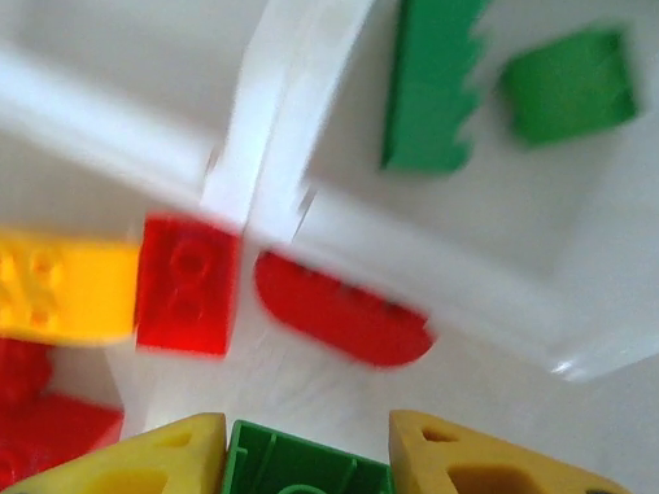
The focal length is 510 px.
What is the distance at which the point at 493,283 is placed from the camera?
5.91 inches

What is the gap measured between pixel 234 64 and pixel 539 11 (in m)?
0.110

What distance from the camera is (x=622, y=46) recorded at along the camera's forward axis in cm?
16.2

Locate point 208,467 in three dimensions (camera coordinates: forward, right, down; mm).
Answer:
(70, -17, 31)

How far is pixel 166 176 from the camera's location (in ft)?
0.517

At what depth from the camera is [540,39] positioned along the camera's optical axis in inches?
7.25

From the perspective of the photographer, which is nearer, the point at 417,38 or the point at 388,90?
the point at 417,38

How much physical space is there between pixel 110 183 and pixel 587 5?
185 mm

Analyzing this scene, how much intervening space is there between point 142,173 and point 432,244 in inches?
3.67

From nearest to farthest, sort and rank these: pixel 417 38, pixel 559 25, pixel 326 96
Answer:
pixel 326 96
pixel 417 38
pixel 559 25

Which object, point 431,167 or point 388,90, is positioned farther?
point 388,90

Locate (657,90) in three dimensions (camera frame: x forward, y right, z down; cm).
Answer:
(18.7, 11.6, -5.6)

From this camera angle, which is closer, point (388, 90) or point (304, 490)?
point (304, 490)

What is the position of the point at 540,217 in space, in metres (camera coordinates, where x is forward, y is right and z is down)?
(0.193, 0.078, -0.011)

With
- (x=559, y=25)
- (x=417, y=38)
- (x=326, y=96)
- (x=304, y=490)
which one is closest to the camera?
(x=304, y=490)

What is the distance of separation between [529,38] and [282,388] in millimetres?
159

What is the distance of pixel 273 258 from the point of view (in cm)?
16.5

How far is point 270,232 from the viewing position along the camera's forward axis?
0.158 meters

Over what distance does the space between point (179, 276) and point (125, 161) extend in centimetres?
4.3

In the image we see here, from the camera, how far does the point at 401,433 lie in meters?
0.080

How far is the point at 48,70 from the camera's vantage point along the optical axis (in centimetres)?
14.5

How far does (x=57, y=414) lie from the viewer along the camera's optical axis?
187 millimetres
